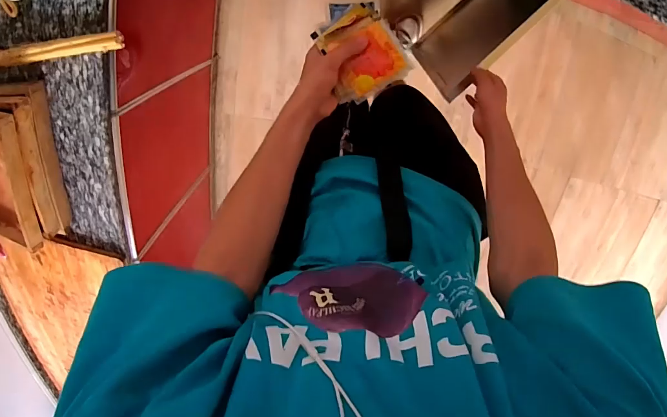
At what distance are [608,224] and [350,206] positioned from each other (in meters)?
1.494

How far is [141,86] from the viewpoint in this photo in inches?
50.82

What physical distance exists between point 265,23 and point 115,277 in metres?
1.047

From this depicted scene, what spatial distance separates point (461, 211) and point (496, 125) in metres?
0.138

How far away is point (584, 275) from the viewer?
1.532 meters

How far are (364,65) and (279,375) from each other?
38.9 cm

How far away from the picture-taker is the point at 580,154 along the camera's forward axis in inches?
50.75

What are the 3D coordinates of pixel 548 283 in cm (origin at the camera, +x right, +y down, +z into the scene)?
(20.5, 7.3, 33.5)

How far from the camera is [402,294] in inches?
12.45

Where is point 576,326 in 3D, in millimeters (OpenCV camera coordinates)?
(195, 96, 265)

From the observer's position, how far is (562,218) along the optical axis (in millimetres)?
1423

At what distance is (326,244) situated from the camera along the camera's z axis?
445mm

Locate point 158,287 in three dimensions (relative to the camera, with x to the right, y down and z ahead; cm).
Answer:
(-15.6, 7.1, 32.6)

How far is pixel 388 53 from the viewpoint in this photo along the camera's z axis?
1.579 ft

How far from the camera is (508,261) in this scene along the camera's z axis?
400 millimetres

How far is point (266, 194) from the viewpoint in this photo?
426mm
